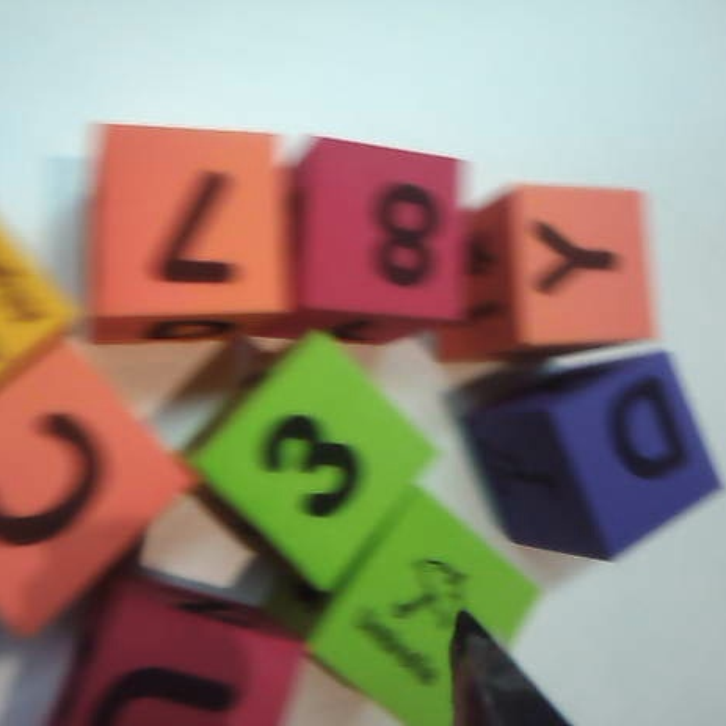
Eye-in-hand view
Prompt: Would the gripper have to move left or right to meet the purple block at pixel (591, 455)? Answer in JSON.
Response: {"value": "right"}

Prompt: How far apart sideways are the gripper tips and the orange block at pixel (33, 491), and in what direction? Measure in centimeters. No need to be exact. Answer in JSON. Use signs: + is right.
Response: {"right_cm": -5}

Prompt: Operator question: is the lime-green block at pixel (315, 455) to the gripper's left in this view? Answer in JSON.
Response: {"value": false}

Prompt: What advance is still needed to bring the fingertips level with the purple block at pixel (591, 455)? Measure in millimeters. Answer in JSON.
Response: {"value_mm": 110}

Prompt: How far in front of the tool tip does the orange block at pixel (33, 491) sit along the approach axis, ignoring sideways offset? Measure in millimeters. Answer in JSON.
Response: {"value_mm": 64}

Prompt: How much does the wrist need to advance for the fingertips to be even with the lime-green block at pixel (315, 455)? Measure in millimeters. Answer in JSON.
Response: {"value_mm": 87}

